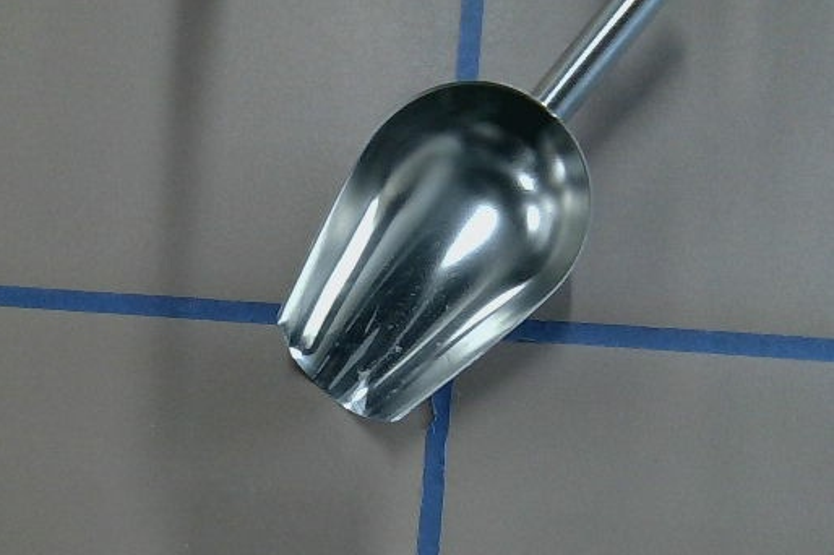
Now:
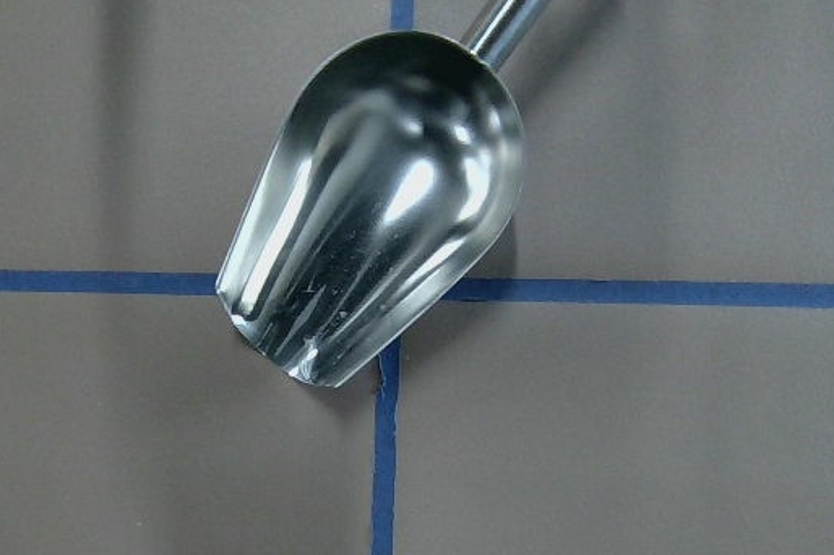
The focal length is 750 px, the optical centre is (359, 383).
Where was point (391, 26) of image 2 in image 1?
[457, 71]
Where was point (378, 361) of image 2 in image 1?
[432, 397]
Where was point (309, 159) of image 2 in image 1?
[376, 199]
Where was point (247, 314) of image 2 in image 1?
[307, 347]
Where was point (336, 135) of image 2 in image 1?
[404, 177]
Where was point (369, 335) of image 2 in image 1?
[425, 371]
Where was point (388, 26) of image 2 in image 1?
[454, 71]
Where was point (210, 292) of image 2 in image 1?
[269, 322]
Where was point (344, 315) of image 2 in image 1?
[400, 351]
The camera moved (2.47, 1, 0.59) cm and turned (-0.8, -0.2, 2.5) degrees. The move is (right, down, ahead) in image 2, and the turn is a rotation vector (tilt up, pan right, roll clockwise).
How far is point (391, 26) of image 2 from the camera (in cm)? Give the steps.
Same point in image 1: (457, 71)
Lens distortion: small
With the camera's turn undone = (457, 71) rotated by (0.8, 0.2, -2.5) degrees = (446, 54)
Disparity in x = 446 − 391 = 55 px
Pixels from centre = 446 − 359 = 87 px
Depth = (focal length × move right − pixels from centre × move ahead) ÷ disparity = (750 × 2.47 − 87 × 0.59) ÷ 55 = (1852.5 − 51.33) ÷ 55 = 1801.17 ÷ 55 = 32.7 cm
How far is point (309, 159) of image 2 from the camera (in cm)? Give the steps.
Same point in image 1: (376, 199)
Lens distortion: small
With the camera's turn undone = (376, 199) rotated by (0.8, 0.2, -2.5) degrees = (370, 187)
Disparity in x = 370 − 309 = 61 px
Pixels from centre = 370 − 359 = 11 px
Depth = (focal length × move right − pixels from centre × move ahead) ÷ disparity = (750 × 2.47 − 11 × 0.59) ÷ 61 = (1852.5 − 6.49) ÷ 61 = 1846.01 ÷ 61 = 30.3 cm
